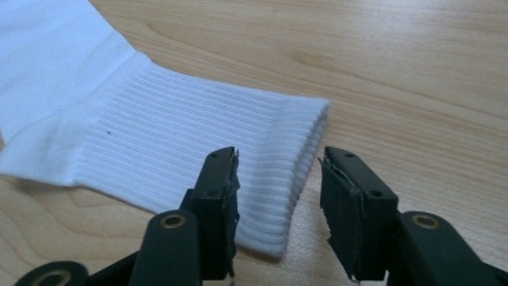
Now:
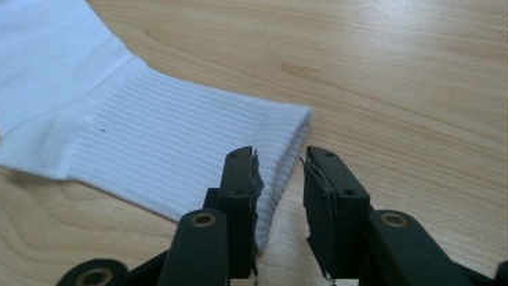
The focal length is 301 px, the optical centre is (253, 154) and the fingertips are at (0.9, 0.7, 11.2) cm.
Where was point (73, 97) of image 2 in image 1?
[76, 98]
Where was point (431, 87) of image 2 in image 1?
[458, 72]
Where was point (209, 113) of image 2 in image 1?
[218, 110]
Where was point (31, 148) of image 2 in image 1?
[35, 154]
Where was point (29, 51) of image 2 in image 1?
[29, 52]
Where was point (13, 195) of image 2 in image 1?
[20, 203]
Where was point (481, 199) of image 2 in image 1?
out of view
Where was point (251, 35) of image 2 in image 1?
[260, 23]
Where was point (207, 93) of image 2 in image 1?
[216, 88]
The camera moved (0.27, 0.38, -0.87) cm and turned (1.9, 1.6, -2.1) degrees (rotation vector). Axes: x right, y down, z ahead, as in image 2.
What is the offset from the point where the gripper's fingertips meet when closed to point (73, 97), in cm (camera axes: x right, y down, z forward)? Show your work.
Same point in image 1: (76, 98)
Lens distortion: small
Corrected for the turn = (76, 98) rotated by (-1.9, -1.6, 2.1) degrees = (68, 101)
Parallax in x = 68 - 73 = -5 px, too small to triangulate
Estimated depth: about 16.9 cm
Right of the camera = (x - centre x) * depth / focal length = (73 - 253) * 16.9 / 301 = -10.1 cm
Down from the camera = (y - centre y) * depth / focal length = (97 - 154) * 16.9 / 301 = -3.2 cm
Offset = (right, down, depth) - fingertips = (-10.1, -3.2, 16.9) - (0.9, 0.7, 11.2) = (-11.0, -3.9, 5.7) cm
Is that point where the fingertips would close? no
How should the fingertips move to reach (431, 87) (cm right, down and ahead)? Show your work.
Same point in image 1: (458, 72)
Lens distortion: small
Corrected for the turn = (458, 72) rotated by (-1.9, -1.6, 2.1) degrees = (447, 91)
Parallax in x = 447 - 431 = 16 px
Pixels from centre = 447 - 253 = 194 px
Depth = (focal length * move right - pixels from centre * move ahead) / parallax = (301 * 0.27 - 194 * (-0.87)) / 16 = (81.27 - (-168.78)) / 16 = 250.05 / 16 = 15.6 cm
Right of the camera = (x - centre x) * depth / focal length = (431 - 253) * 15.6 / 301 = 9.2 cm
Down from the camera = (y - centre y) * depth / focal length = (87 - 154) * 15.6 / 301 = -3.5 cm
Offset = (right, down, depth) - fingertips = (9.2, -3.5, 15.6) - (0.9, 0.7, 11.2) = (8.3, -4.2, 4.4) cm
Is that point where the fingertips would close? no
